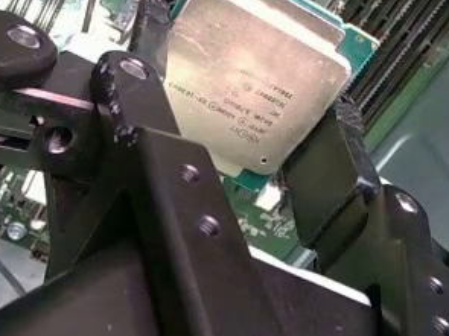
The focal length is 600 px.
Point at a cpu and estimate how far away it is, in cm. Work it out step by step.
Position in the image: (256, 69)
Edge pixels: (169, 29), (320, 117)
Apparent span = √((320 − 169)² + (117 − 29)²) = 175 px
Real span ≈ 4.2 cm
Depth = focal length × real span ÷ apparent span = 600 × 4.2 ÷ 175 = 14.4 cm
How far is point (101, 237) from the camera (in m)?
0.10
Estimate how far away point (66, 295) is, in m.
0.07
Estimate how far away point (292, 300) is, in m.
0.09
